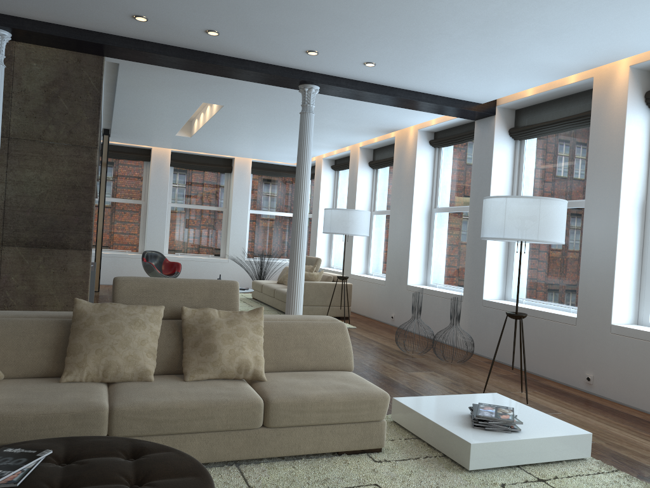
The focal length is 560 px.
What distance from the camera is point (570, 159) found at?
6115mm

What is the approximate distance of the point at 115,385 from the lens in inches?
121

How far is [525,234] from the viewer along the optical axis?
4.59 meters

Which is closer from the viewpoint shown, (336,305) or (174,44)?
(174,44)

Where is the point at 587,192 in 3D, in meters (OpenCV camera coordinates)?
(2.52, -0.50, 5.41)

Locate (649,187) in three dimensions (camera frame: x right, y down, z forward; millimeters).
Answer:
(2976, -522, 5170)

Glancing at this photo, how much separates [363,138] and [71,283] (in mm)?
5479

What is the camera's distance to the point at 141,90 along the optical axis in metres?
7.16

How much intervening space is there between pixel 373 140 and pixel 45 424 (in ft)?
26.0

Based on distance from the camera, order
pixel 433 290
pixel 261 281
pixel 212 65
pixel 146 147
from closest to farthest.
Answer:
1. pixel 212 65
2. pixel 433 290
3. pixel 261 281
4. pixel 146 147

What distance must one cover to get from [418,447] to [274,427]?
969 millimetres

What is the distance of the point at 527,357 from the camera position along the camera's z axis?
6022 mm

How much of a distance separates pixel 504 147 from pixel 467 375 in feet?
9.39

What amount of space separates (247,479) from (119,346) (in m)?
1.02

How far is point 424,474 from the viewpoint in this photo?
3053mm

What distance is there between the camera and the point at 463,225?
7788 millimetres

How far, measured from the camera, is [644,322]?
16.8ft

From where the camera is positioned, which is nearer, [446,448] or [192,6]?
[446,448]

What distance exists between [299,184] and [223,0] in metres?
2.20

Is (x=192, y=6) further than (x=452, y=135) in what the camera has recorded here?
No

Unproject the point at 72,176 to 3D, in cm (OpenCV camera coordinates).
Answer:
(-245, -65, 545)

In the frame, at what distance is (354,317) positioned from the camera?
9454 mm

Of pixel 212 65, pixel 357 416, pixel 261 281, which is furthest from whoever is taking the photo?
pixel 261 281
